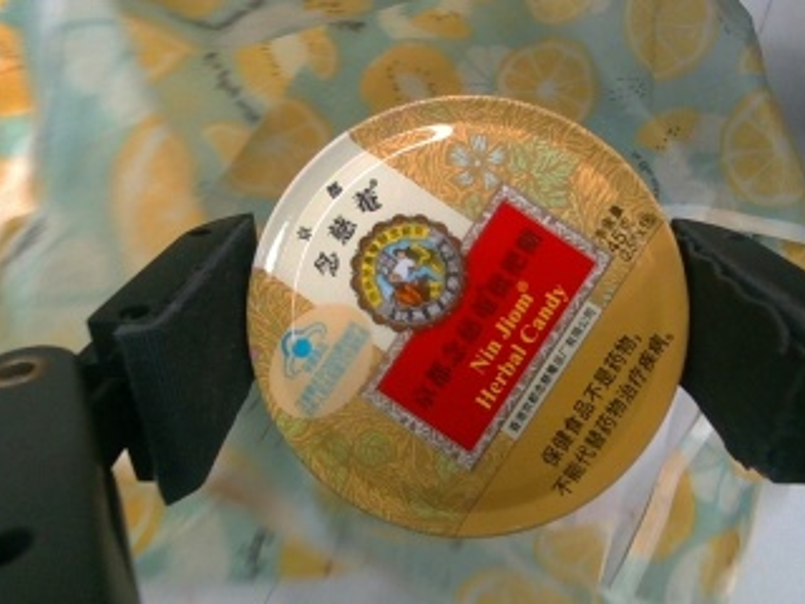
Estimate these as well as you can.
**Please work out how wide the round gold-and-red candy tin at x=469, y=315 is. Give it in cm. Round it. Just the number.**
7

